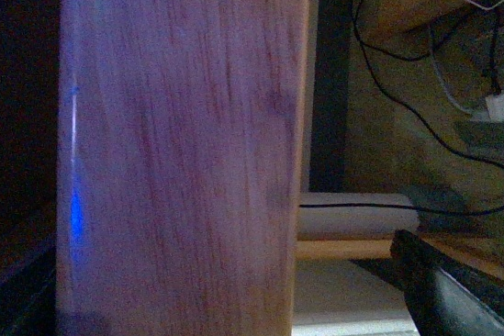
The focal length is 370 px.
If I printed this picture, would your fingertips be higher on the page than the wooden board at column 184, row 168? No
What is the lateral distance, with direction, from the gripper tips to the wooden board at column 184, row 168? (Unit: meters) Left by 0.014 meters
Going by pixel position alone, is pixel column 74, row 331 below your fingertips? Yes
